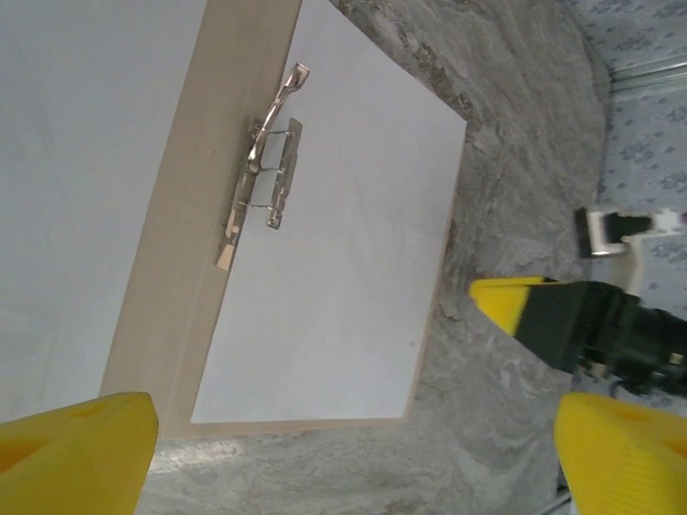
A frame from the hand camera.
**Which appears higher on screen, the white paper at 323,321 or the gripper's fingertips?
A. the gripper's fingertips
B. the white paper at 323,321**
B.

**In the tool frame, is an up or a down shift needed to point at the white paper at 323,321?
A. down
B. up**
A.

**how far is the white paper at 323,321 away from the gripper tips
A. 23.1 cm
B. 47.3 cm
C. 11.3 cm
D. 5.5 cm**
A.

